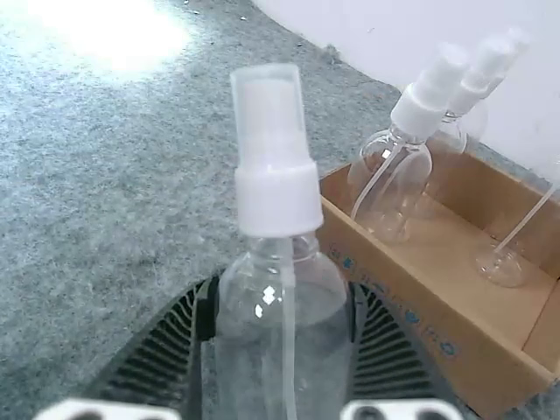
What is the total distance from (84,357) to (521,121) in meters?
0.478

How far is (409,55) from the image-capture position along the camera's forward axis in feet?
1.707

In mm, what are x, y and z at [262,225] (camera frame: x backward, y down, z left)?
(-99, 4, 7)

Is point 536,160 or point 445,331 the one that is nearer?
point 445,331

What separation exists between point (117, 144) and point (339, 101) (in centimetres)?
26.8

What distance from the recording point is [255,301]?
0.369ft

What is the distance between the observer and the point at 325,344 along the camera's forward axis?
4.53 inches

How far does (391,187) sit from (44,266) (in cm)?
21.0

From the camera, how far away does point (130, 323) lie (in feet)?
0.719

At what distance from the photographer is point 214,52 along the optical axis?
518 millimetres

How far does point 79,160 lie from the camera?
30.9 centimetres

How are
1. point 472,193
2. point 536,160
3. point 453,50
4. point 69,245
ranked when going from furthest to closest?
point 536,160 > point 472,193 > point 69,245 > point 453,50

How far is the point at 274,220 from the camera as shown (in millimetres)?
98

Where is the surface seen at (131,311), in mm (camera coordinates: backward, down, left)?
(-224, 57, 89)

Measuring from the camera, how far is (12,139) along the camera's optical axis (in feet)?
1.022

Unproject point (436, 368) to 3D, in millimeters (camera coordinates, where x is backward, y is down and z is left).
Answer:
(-87, 35, -33)

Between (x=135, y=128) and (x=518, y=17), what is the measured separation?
0.407 meters

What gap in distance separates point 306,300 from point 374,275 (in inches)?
5.24

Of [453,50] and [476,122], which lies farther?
[476,122]

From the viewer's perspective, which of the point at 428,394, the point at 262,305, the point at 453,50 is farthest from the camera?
the point at 453,50

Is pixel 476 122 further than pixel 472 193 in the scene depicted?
Yes

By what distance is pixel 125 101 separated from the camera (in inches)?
15.18

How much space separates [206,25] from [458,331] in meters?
0.544
